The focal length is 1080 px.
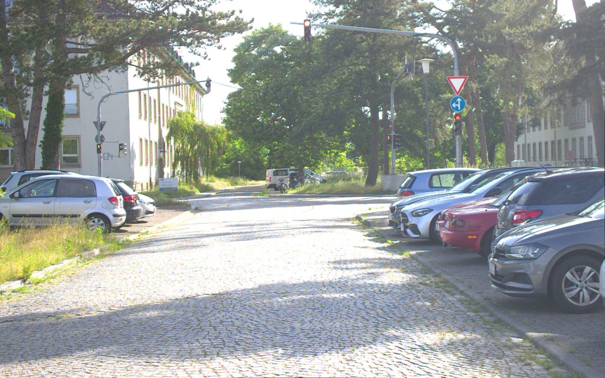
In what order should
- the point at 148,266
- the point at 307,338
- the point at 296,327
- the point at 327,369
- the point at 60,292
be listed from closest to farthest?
1. the point at 327,369
2. the point at 307,338
3. the point at 296,327
4. the point at 60,292
5. the point at 148,266

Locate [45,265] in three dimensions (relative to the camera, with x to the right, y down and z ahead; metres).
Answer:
(-4.08, 1.27, 17.28)

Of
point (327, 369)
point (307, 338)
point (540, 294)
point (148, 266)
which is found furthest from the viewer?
point (148, 266)

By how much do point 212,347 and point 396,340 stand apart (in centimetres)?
172

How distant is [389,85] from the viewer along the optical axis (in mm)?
67570

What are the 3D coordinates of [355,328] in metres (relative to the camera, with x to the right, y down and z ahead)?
(0.53, 1.37, 10.43)

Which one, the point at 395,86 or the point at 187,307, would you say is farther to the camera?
the point at 395,86

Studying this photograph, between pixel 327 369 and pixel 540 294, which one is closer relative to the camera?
pixel 327 369

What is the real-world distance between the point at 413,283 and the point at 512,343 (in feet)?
16.2

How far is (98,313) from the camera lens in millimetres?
11920

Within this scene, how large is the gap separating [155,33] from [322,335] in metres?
34.2

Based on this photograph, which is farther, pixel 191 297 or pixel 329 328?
pixel 191 297

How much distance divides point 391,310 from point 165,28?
105 feet

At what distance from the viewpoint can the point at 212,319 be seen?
36.1 ft

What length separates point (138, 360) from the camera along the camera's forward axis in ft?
28.5

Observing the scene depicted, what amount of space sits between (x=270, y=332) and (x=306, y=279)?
4.97 metres

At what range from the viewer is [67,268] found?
1806cm

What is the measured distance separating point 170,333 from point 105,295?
3803 millimetres

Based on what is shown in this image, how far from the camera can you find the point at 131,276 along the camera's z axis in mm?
15996

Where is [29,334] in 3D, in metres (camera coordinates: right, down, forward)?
(-2.62, 1.43, 10.46)

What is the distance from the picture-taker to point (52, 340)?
9968mm

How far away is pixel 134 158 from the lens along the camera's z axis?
74807 millimetres

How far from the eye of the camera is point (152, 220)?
1371 inches
